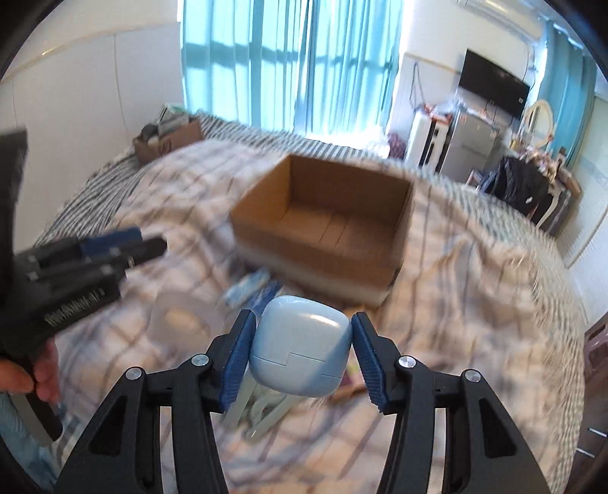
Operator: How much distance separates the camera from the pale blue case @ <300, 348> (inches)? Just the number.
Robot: 3.8
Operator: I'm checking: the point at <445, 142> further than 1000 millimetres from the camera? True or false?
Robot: true
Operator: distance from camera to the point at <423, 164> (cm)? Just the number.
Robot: 171.5
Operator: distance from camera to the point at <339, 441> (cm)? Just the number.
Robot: 15.4
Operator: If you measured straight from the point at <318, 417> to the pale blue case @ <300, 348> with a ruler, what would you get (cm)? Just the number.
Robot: 14.7
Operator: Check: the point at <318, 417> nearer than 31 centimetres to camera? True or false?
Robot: true
